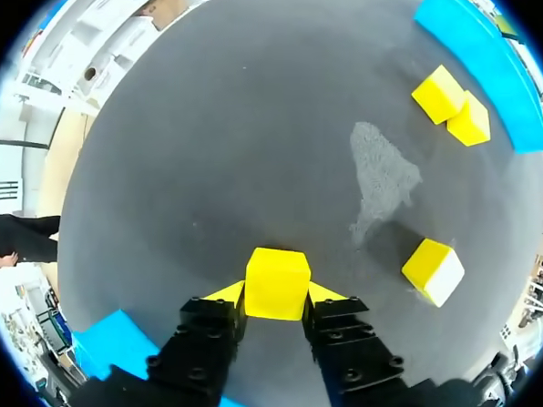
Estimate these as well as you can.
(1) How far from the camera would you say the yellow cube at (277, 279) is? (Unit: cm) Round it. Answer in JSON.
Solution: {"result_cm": 8}
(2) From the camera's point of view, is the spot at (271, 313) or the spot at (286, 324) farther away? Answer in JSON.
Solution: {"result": "spot at (286, 324)"}
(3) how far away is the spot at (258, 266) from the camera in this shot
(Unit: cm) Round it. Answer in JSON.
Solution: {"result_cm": 9}
